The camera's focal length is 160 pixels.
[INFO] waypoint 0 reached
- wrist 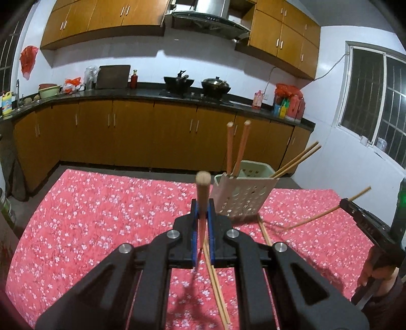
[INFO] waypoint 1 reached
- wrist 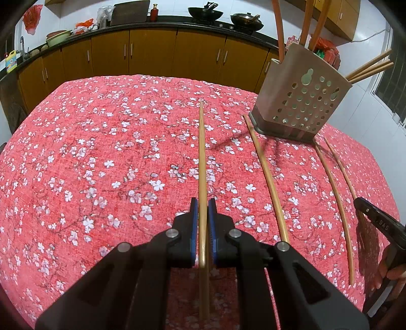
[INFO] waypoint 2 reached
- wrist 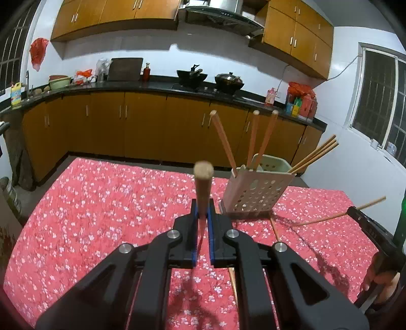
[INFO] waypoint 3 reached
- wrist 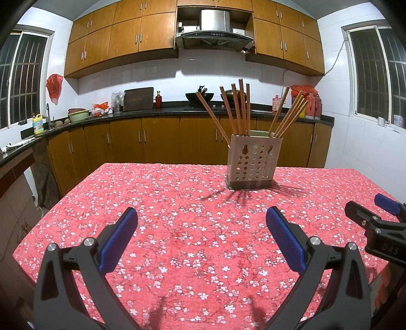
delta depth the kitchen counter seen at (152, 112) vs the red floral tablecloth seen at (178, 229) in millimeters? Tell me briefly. Roughly 1197 mm.
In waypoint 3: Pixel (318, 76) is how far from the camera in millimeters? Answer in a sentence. That's 1553 mm.
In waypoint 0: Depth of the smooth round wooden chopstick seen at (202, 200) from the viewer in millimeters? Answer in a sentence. I'd say 98 mm.
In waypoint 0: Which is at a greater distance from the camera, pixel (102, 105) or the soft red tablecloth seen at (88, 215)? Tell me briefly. pixel (102, 105)
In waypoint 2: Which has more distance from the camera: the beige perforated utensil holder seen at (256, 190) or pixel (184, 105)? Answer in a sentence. Pixel (184, 105) is farther.
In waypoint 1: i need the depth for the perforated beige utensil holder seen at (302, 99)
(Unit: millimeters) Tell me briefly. 170 mm.
